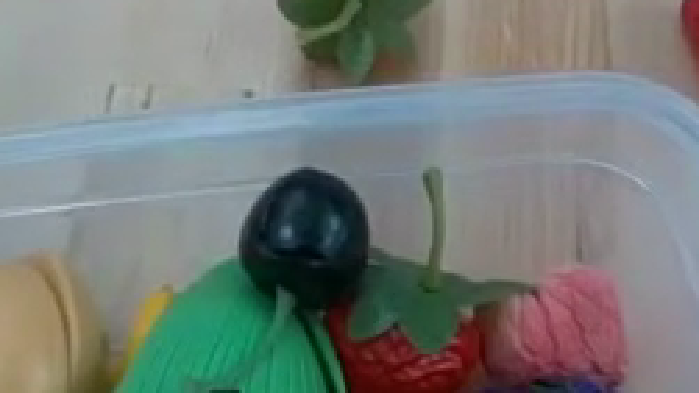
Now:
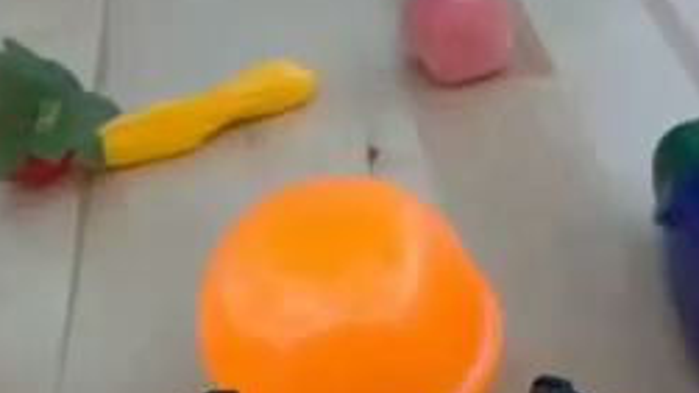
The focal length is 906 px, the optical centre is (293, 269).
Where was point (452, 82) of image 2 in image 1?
out of view
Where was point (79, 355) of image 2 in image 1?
out of view
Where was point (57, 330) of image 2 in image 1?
out of view
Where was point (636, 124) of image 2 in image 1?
out of view
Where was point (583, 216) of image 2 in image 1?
out of view
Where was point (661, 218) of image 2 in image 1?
out of view
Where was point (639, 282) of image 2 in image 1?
out of view
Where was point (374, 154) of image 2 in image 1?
out of view
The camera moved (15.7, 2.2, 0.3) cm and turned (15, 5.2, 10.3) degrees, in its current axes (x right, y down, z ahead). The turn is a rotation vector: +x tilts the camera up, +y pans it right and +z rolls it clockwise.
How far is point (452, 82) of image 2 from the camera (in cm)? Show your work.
Same point in image 1: out of view, so can't triangulate
Depth: about 25.4 cm
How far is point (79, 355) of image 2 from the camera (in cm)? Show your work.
Same point in image 1: out of view, so can't triangulate
Depth: about 19.9 cm
